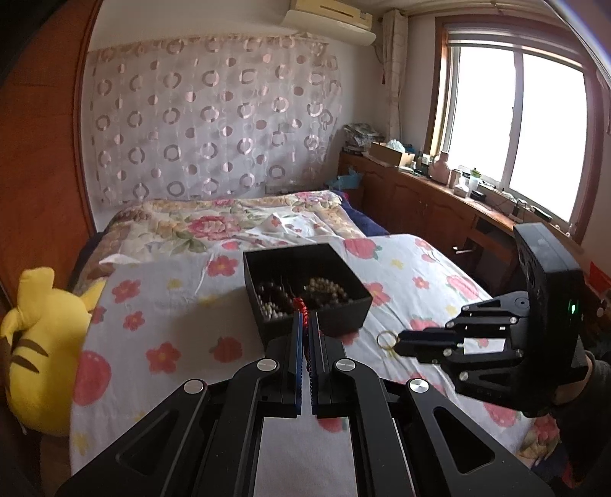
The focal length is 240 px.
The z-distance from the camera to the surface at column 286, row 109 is 1.8m.
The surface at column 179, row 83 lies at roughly 1.3m from the camera.
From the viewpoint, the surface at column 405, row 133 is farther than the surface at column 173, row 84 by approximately 0.6m.
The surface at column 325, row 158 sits 2.2m from the camera.
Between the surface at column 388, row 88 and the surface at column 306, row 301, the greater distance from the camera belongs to the surface at column 388, row 88.
